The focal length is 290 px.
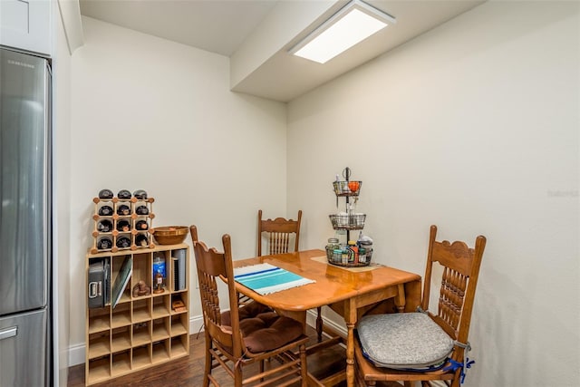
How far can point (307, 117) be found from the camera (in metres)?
3.00

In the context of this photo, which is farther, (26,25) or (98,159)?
(98,159)

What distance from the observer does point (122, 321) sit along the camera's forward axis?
212 centimetres

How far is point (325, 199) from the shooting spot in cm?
276

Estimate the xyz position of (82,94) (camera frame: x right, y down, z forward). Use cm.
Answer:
(-161, -76, 222)

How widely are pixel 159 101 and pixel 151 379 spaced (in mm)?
2199

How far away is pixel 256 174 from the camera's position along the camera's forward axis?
3109 millimetres

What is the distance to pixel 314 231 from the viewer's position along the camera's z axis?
2900 millimetres

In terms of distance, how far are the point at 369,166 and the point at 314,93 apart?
41.2 inches

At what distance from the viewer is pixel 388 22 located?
1.76 metres

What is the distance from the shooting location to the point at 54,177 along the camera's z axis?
1.34 metres

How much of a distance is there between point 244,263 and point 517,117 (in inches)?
73.4

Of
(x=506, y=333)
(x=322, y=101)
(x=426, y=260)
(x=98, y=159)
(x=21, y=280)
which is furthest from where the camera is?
(x=322, y=101)

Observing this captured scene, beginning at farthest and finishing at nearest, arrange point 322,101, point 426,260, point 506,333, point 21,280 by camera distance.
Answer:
point 322,101, point 426,260, point 506,333, point 21,280

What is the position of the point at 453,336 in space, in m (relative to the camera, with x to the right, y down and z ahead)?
(0.82, 0.72, 1.44)

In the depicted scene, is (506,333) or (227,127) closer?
(506,333)

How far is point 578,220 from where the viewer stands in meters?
1.29

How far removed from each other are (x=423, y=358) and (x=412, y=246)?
0.84 meters

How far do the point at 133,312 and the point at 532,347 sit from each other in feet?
8.50

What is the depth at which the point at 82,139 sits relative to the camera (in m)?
2.21

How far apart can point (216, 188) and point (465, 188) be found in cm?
211

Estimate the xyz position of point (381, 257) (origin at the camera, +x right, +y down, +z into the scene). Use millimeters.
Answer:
(707, 495, 2201)

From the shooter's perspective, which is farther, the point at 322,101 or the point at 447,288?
the point at 322,101
